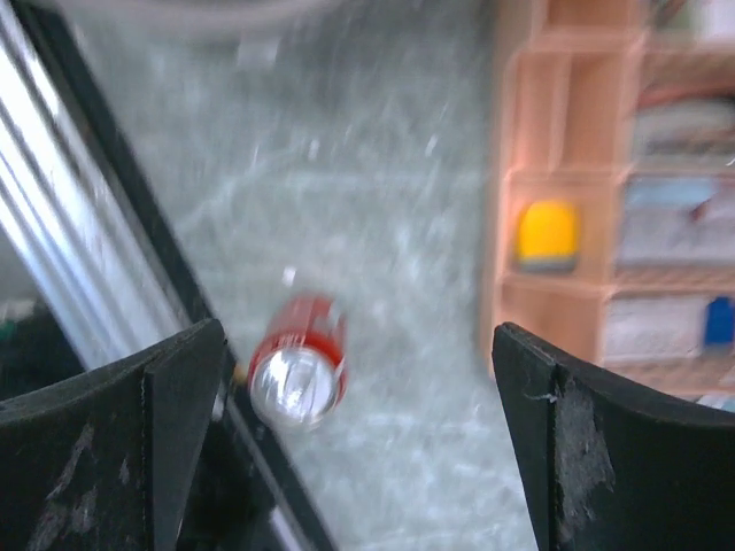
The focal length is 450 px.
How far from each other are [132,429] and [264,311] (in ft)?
1.00

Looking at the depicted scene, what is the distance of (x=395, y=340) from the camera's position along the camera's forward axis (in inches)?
15.87

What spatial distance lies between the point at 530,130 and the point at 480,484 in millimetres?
333

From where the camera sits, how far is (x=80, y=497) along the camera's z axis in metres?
0.07

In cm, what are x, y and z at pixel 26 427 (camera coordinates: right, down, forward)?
(-4.8, 2.1, 6.1)

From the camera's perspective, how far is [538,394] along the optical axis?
112 mm

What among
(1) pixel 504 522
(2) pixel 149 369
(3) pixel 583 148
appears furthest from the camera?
(1) pixel 504 522

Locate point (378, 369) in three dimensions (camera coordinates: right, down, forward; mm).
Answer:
(2, 87, 408)

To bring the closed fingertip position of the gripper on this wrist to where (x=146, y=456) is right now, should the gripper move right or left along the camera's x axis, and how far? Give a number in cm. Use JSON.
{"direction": "left", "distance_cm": 4.5}

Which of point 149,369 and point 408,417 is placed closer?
point 149,369

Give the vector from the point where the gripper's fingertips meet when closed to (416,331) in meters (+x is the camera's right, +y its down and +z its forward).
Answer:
(0.039, 0.036, 0.253)

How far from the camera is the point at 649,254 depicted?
1.241 feet

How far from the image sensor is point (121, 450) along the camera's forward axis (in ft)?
0.28

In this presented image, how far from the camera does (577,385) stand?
9.2 cm

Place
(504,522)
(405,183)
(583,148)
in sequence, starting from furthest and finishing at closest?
(504,522) > (405,183) > (583,148)

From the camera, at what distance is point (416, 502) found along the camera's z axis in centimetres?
44.1

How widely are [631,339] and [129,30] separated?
465 mm

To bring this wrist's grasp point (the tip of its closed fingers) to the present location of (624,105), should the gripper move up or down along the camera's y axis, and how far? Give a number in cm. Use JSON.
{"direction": "up", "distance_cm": 12.3}

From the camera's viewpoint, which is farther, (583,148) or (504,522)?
(504,522)

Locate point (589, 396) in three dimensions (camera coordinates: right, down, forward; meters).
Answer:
(0.041, 0.024, 0.086)

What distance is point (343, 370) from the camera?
29.6cm

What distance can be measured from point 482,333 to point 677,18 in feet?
0.92

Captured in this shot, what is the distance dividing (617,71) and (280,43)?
240mm

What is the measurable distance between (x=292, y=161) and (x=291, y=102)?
0.148ft

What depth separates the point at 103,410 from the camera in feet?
0.26

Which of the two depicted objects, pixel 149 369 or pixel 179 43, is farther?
pixel 179 43

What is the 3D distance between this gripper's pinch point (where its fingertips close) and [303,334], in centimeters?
14.8
